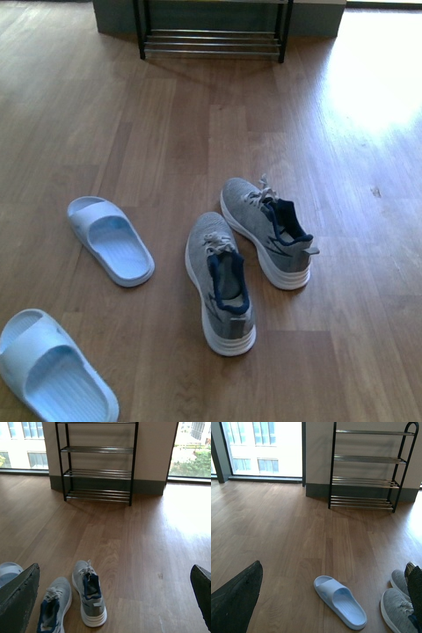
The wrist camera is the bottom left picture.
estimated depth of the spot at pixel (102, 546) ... 91.5 cm
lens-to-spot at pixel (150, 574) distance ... 76.7 cm
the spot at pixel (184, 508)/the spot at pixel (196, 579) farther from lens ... The spot at pixel (184, 508)
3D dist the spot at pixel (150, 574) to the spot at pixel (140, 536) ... 28.3 cm
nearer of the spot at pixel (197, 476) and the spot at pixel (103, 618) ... The spot at pixel (103, 618)
